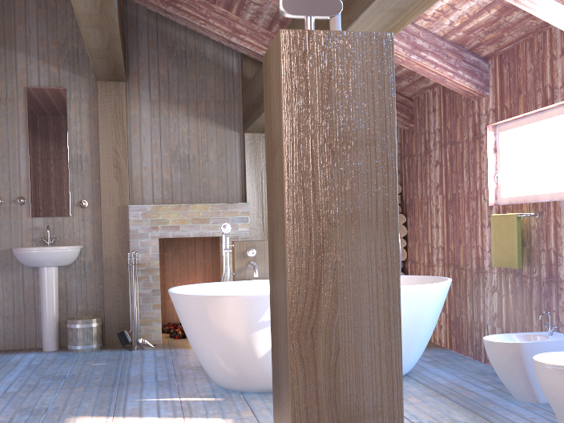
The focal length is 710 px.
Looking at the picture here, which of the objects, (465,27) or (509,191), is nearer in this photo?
(465,27)

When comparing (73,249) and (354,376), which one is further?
(73,249)

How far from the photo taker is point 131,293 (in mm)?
6590

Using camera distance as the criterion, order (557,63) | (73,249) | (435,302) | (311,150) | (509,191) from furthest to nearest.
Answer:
(73,249)
(509,191)
(435,302)
(557,63)
(311,150)

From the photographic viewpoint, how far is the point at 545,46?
4339 millimetres

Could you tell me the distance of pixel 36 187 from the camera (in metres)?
6.63

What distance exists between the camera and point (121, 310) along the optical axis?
668cm

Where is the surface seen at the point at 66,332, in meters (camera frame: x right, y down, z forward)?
(-2.01, 1.14, 6.67)

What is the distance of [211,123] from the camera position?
6.98 meters

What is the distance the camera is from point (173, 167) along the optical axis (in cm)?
690

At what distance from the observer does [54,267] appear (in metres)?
6.44

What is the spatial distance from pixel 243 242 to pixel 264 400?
5.02ft

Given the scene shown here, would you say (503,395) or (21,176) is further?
(21,176)

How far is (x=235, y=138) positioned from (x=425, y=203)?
6.46 ft

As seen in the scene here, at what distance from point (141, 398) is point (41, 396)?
2.30ft

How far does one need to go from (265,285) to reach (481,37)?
2.37m

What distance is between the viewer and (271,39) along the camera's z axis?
6.39m

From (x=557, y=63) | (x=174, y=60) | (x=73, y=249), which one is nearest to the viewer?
(x=557, y=63)

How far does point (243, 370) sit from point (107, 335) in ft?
8.71

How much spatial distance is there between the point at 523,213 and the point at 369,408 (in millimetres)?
3236

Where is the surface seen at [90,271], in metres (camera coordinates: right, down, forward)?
(-1.80, 0.57, 6.73)

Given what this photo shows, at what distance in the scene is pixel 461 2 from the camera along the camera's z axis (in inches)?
174

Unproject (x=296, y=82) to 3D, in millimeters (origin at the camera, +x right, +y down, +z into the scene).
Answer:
(32, -277, 1540)
